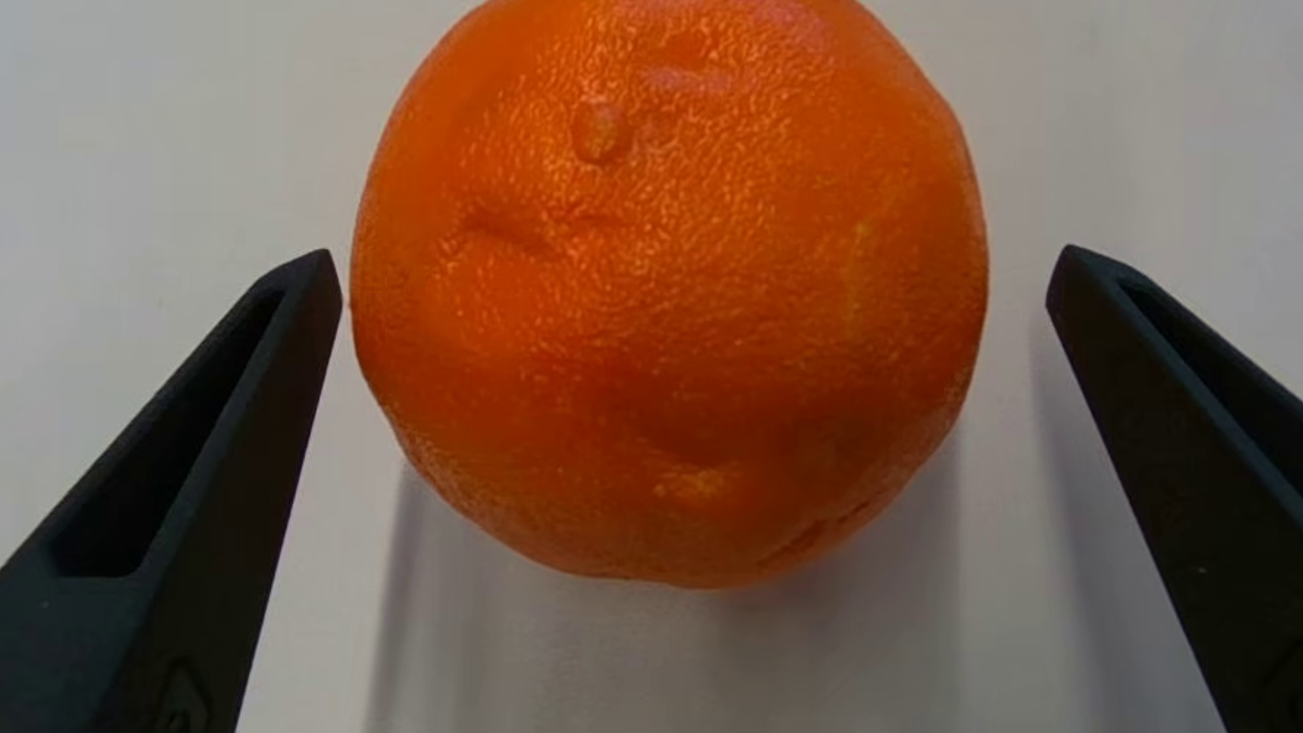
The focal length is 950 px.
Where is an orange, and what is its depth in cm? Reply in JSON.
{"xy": [670, 266], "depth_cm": 8.3}
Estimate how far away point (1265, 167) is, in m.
0.152
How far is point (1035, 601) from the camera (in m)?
0.138
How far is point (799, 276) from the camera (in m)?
0.084
